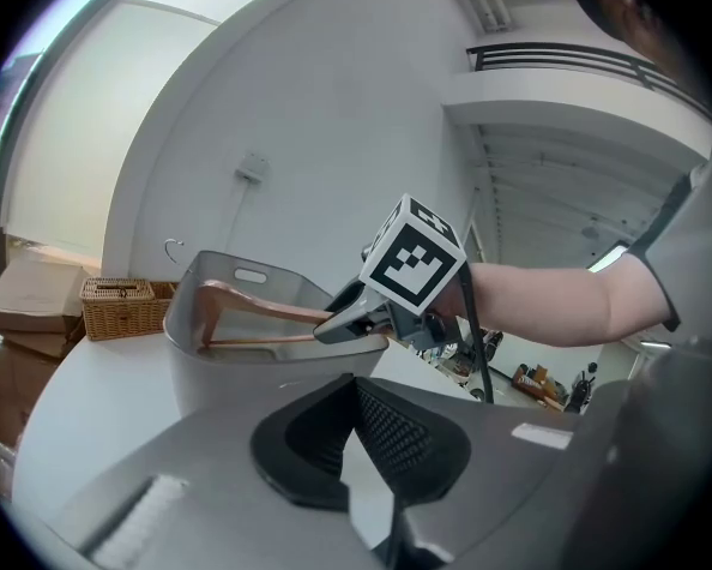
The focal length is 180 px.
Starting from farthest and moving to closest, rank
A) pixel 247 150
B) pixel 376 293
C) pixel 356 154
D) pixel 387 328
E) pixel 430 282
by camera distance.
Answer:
pixel 356 154
pixel 247 150
pixel 387 328
pixel 376 293
pixel 430 282

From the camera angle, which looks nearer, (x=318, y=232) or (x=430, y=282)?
(x=430, y=282)

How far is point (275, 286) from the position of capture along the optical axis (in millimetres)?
461

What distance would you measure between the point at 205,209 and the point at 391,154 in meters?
0.874

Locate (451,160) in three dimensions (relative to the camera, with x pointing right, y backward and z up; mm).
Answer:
(789, -1235, 1038)

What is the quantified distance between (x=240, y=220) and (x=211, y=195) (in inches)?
4.76

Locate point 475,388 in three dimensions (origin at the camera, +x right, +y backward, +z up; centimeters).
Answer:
(192.0, -235.6, -164.5)

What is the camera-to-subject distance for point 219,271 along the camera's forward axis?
1.189ft

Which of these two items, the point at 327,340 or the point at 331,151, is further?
the point at 331,151

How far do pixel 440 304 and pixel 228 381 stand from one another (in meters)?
0.211

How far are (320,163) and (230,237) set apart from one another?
0.428 metres

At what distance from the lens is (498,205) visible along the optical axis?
87.14 inches

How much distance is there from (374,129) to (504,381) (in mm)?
5767

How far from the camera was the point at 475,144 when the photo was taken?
122.5cm

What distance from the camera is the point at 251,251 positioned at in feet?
1.880

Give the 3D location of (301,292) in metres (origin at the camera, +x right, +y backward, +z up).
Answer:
(-0.144, -0.464, -0.019)

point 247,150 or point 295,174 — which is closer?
point 247,150

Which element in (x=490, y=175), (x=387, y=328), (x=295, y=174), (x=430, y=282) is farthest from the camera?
(x=490, y=175)

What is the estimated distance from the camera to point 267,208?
0.562 meters

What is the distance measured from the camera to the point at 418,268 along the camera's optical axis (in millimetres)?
138

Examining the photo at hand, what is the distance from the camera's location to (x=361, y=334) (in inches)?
7.98

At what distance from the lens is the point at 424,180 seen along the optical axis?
42.47 inches

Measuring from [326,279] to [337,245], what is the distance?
0.162m
